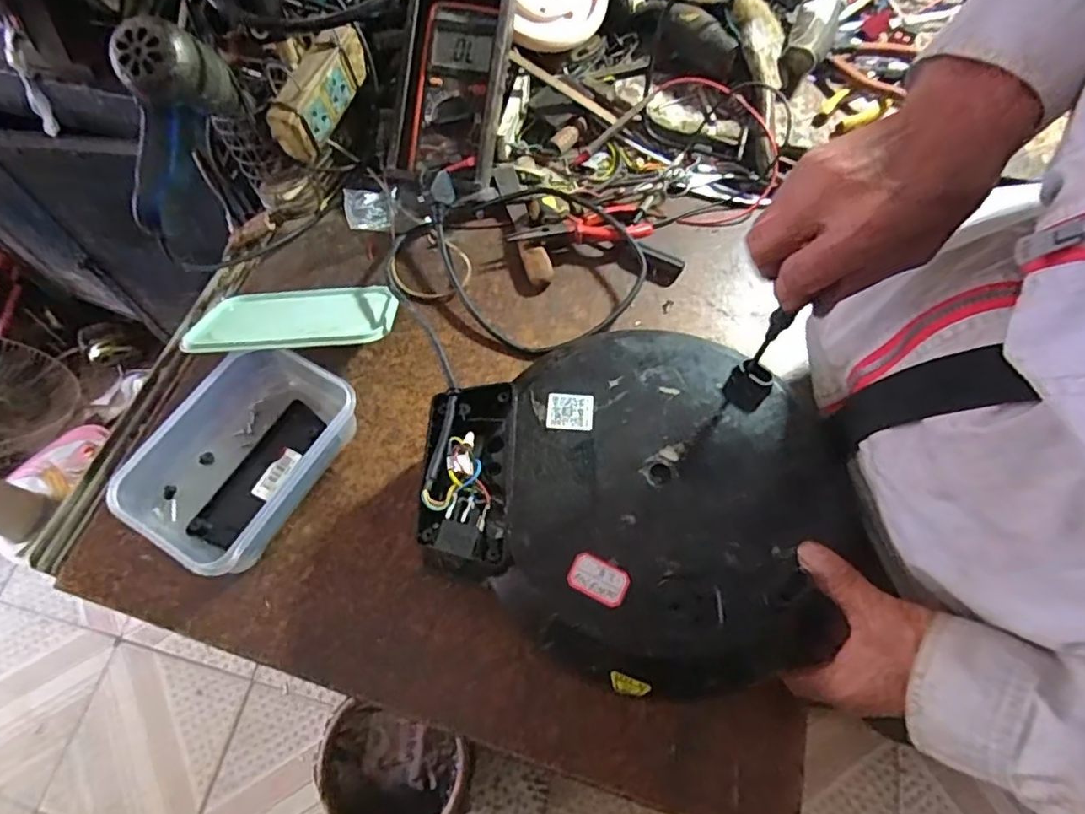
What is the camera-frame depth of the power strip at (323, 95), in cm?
59.8
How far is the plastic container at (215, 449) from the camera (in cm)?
51.5
